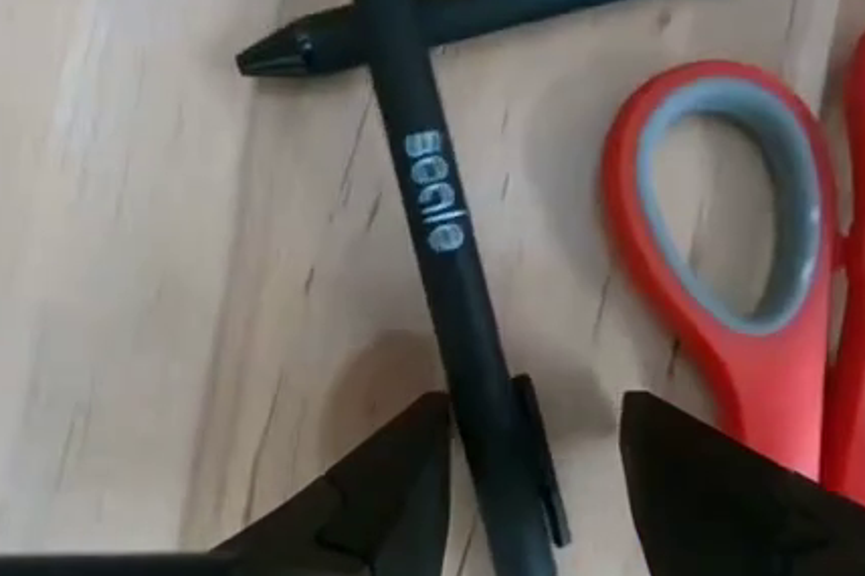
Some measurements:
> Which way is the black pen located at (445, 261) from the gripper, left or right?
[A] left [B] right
A
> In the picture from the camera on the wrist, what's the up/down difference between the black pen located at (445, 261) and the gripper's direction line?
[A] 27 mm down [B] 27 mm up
B
